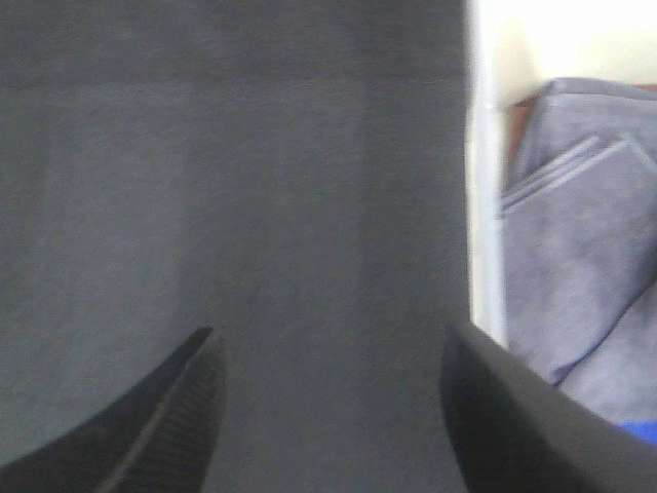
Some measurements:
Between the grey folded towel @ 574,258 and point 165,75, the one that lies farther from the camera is point 165,75.
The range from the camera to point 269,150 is 46.0 centimetres.
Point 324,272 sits 43.2 centimetres from the camera.
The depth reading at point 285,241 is 44.3 centimetres.
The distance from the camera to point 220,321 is 44.1 centimetres.
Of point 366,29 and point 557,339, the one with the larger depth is point 366,29.
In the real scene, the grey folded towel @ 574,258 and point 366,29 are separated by 26.1 centimetres, point to point.
